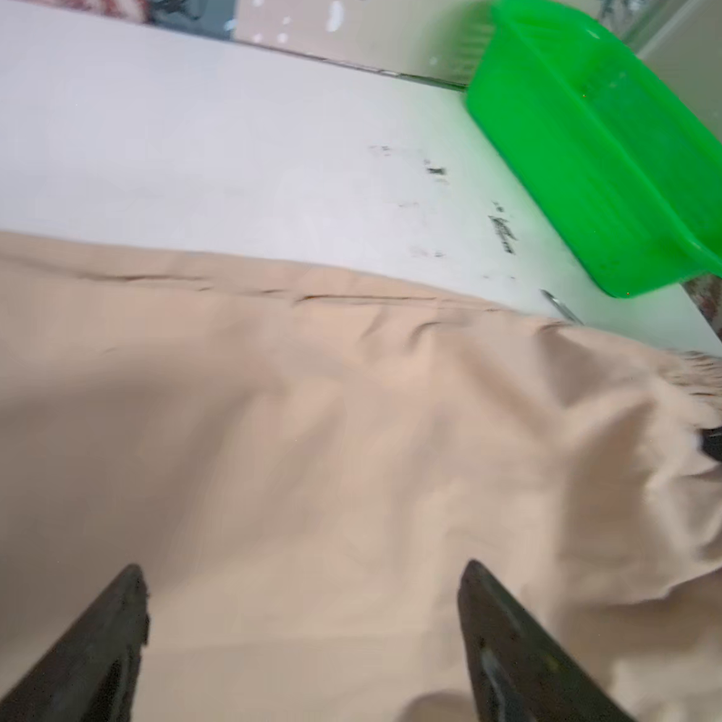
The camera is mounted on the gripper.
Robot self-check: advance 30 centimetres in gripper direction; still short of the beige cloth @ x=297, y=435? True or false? false
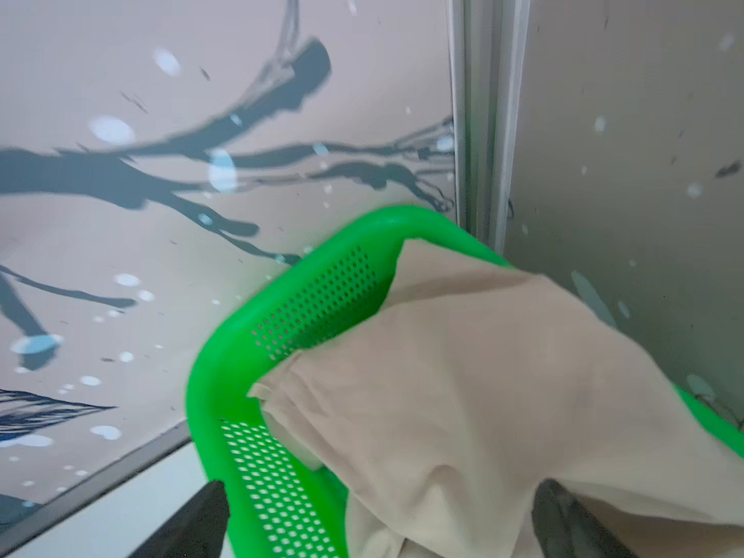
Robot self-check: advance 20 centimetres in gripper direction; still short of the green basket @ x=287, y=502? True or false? false
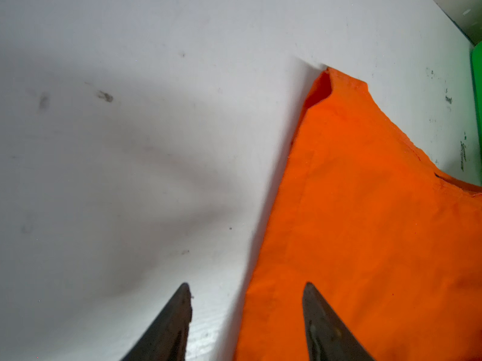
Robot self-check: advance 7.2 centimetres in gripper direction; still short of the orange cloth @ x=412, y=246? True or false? true
